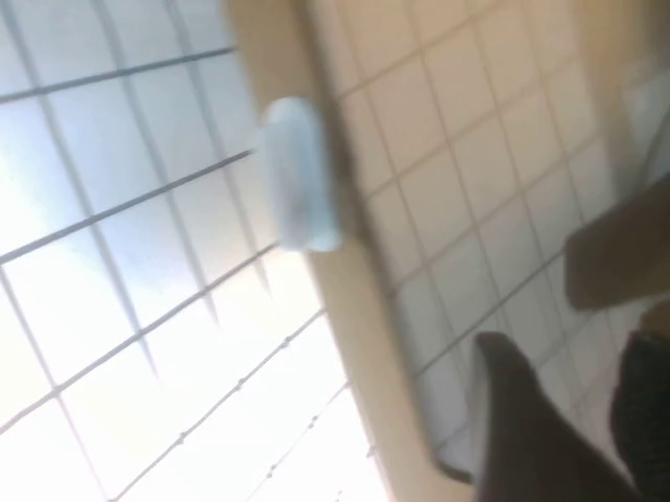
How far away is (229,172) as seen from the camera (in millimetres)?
331

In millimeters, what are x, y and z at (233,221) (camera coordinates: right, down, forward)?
(-48, -19, 329)

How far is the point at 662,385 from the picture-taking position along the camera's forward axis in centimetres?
10.4

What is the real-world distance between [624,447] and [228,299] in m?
0.228

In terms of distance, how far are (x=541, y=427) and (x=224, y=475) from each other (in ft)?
0.810

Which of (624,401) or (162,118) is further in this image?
(162,118)

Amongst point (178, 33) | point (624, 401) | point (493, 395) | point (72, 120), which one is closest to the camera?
point (493, 395)

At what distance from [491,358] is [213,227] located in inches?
9.16

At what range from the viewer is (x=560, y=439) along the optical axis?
0.078 meters

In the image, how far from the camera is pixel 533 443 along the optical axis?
0.251ft

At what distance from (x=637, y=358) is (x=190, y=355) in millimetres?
219

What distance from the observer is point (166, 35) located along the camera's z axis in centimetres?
30.6

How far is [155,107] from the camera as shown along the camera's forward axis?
29.7cm

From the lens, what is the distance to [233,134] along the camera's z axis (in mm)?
336

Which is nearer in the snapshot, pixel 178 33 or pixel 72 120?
pixel 72 120

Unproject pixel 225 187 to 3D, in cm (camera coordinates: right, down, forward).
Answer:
(-5.2, -3.6, 32.7)

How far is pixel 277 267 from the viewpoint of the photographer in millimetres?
353

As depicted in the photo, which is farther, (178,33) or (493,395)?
(178,33)

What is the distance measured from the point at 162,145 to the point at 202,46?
0.065 m

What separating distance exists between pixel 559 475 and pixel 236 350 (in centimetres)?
26.1

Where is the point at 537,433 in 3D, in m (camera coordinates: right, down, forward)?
(0.026, 0.022, 0.079)

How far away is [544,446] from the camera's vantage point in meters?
0.076

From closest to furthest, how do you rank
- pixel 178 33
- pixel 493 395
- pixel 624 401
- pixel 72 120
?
pixel 493 395 < pixel 624 401 < pixel 72 120 < pixel 178 33
